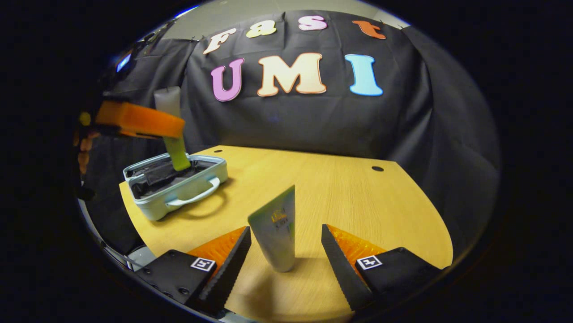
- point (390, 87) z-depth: 48.4 centimetres
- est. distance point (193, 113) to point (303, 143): 85.2 centimetres
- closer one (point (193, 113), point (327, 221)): Point (327, 221)
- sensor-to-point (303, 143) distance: 74.3 centimetres
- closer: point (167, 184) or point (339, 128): Point (167, 184)
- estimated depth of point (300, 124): 70.5 centimetres
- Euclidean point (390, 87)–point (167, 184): 111.1 centimetres
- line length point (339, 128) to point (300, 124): 20.0 centimetres
